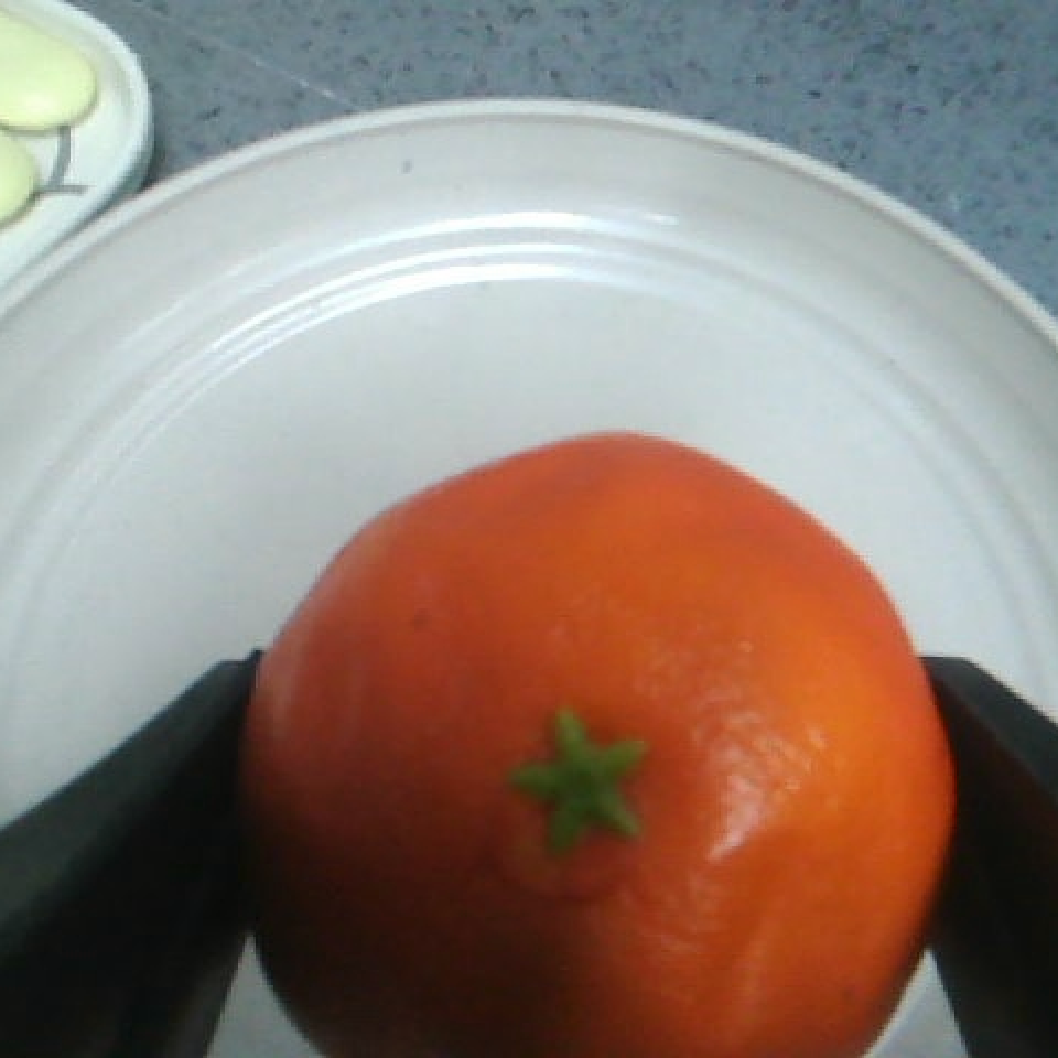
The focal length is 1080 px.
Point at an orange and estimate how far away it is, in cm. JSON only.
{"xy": [613, 605], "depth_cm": 9.0}
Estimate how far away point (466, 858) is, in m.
0.084
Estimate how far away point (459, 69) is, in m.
0.220
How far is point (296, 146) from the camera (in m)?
0.186
